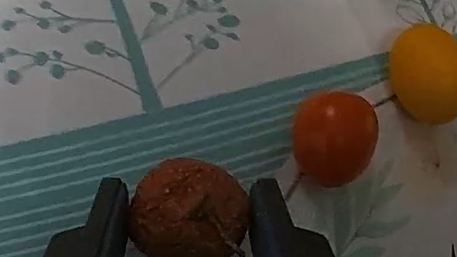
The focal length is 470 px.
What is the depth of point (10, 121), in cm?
14.1
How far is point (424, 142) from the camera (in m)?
0.162
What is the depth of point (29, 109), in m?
0.144
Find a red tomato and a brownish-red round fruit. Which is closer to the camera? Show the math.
Red tomato: at (334, 124), depth ≈ 13.5 cm
Brownish-red round fruit: at (190, 213), depth ≈ 10.9 cm
Compare the depths: 10.9 < 13.5
Answer: brownish-red round fruit
